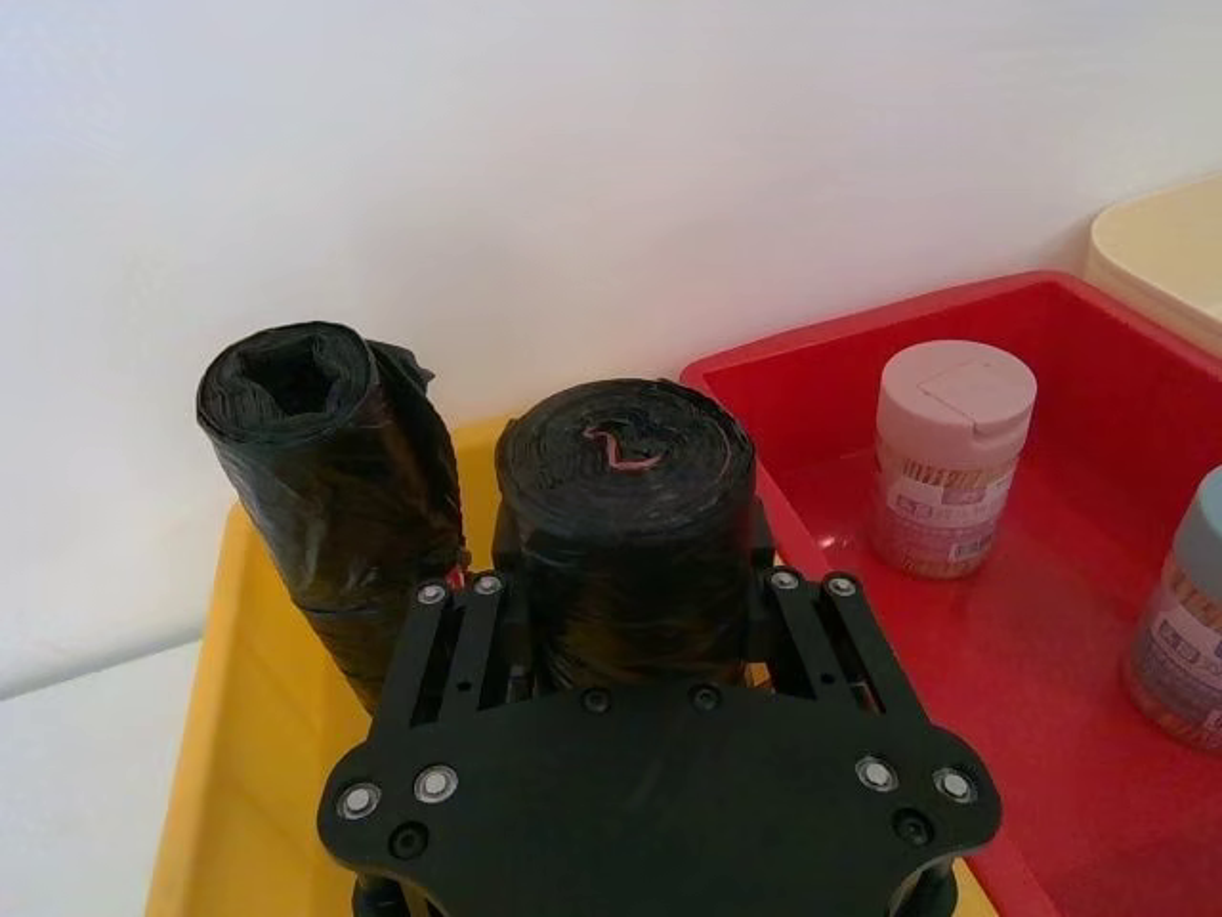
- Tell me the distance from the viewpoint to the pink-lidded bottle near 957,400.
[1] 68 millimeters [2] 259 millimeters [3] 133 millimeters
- 2
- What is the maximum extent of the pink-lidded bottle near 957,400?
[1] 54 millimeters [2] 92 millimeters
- 2
